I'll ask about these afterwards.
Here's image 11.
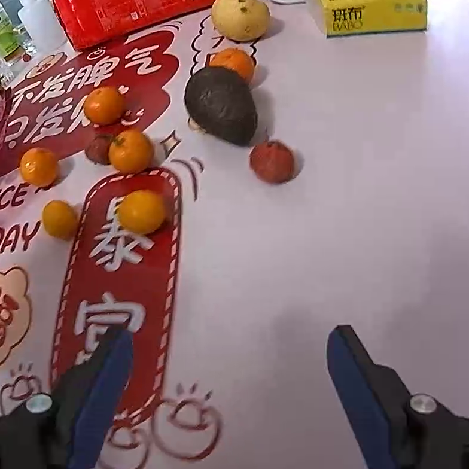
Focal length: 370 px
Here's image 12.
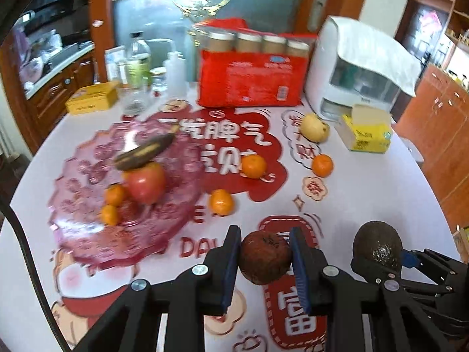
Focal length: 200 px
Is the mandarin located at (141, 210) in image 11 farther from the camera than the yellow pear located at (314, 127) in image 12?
No.
